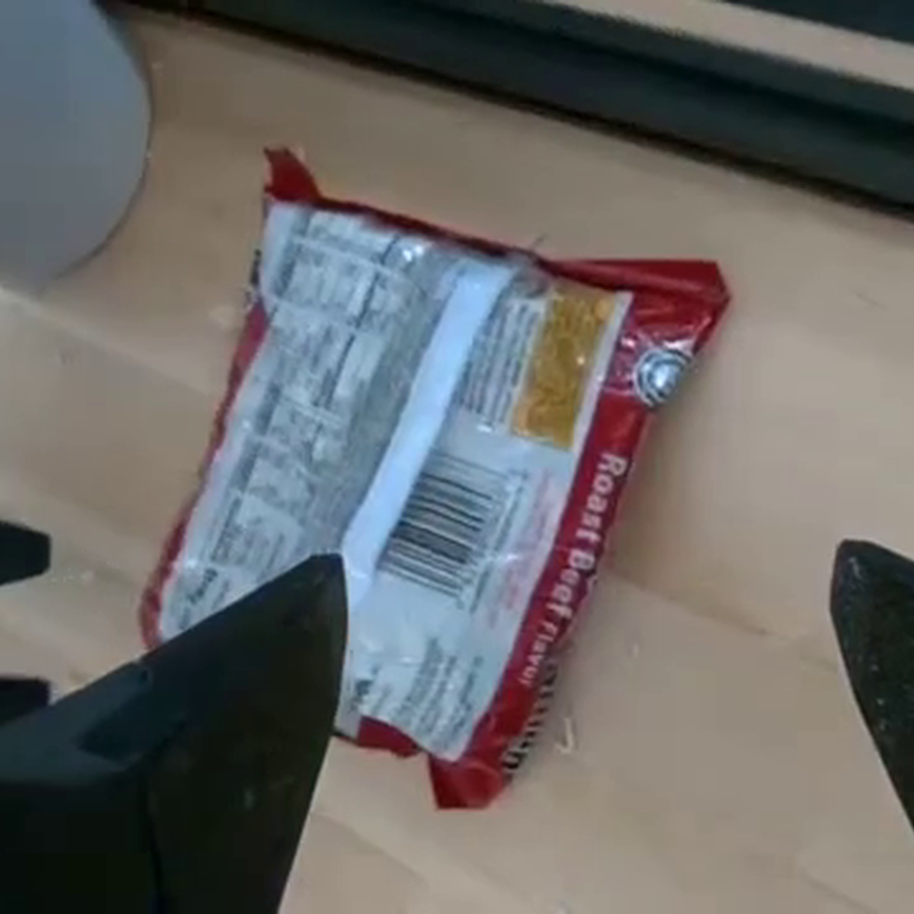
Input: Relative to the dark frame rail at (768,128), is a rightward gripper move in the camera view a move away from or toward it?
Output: toward
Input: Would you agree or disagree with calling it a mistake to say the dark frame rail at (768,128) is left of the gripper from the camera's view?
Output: agree
